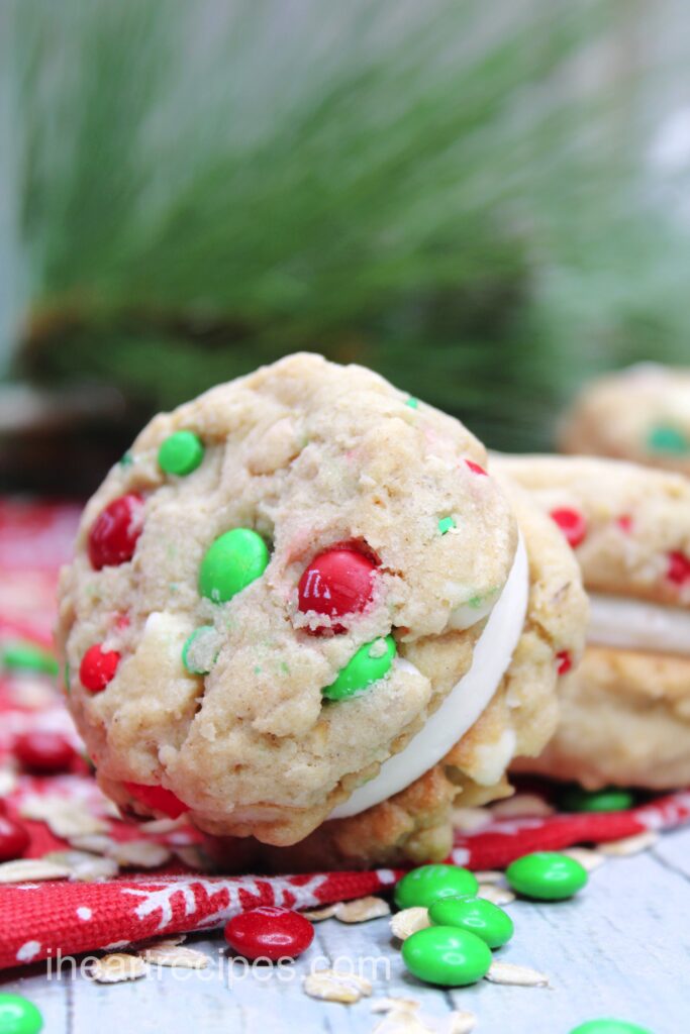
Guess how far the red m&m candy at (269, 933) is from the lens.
~230 mm

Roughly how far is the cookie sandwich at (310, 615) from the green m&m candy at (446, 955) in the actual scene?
~52 mm

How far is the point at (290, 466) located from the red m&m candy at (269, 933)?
~72 mm

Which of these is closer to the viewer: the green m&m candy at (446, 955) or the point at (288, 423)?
the green m&m candy at (446, 955)

